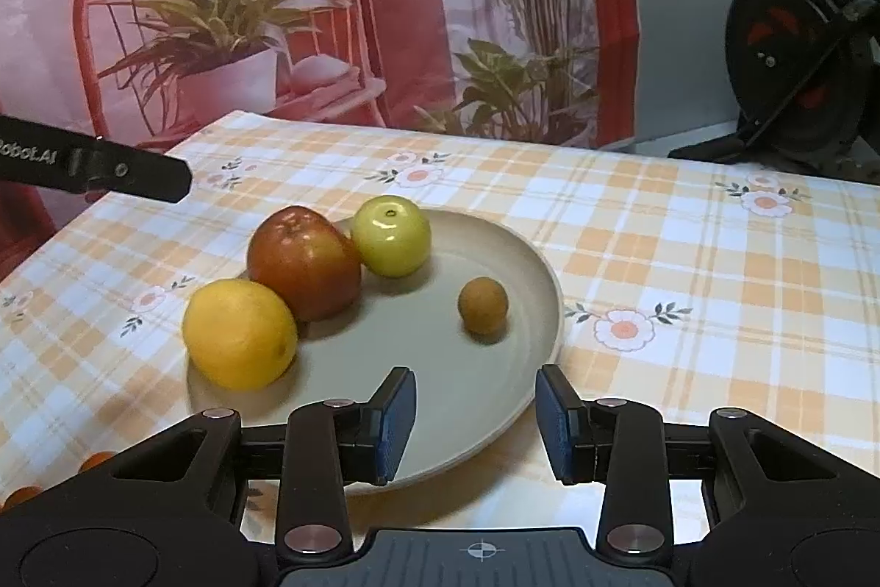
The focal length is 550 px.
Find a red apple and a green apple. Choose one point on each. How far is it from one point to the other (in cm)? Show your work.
Red apple: pixel (305, 262), depth ≈ 27.1 cm
Green apple: pixel (391, 236), depth ≈ 30.1 cm
Offset in the image plane ≈ 4.2 cm
Depth offset = 30.1 − 27.1 = 3.0 cm
Straight-line distance = √(offset in the image plane² + depth offset²) = √(4.2² + 3.0²) = 5.2 cm
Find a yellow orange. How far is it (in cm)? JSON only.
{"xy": [240, 333], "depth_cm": 23.6}
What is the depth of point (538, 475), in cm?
21.3
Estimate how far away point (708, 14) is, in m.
1.296
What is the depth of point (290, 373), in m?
0.271
